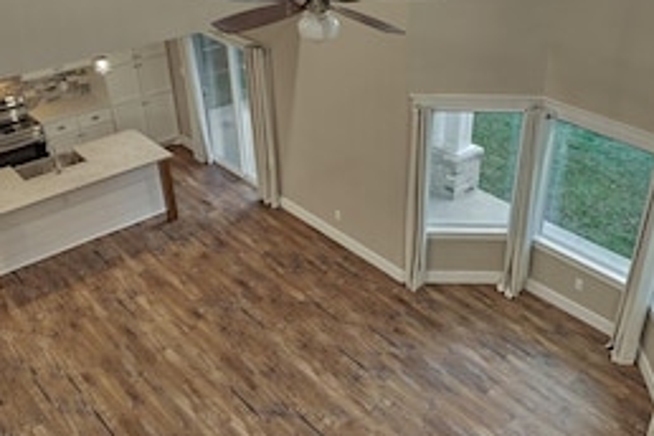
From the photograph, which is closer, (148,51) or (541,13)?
(541,13)

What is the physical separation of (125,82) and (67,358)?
4158mm

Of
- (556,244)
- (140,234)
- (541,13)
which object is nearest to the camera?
(541,13)

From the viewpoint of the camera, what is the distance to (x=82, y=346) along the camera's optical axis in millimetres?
6058

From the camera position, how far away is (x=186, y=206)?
8095 millimetres

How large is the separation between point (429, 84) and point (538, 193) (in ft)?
4.43

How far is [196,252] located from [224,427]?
2.44 m

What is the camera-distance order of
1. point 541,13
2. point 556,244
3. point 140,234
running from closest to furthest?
point 541,13 → point 556,244 → point 140,234

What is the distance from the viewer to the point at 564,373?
17.9 ft

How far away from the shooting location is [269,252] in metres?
7.19

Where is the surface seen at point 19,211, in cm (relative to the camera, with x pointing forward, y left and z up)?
(682, 293, 6)

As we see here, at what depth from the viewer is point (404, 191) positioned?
6151mm

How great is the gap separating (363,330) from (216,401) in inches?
55.4

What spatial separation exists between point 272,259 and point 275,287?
1.56 feet

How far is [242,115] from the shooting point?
8.25 m

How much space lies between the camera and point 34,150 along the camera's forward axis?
837 cm

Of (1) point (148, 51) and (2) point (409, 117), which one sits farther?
(1) point (148, 51)

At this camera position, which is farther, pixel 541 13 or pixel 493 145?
pixel 493 145

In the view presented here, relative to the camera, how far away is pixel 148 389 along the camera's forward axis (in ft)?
18.3

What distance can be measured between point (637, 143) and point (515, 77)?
3.43 feet

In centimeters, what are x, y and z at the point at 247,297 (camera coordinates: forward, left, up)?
(654, 73, -75)

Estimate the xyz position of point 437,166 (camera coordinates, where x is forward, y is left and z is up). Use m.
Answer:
(6.36, -1.03, 0.48)

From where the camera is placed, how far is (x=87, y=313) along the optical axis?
646 cm
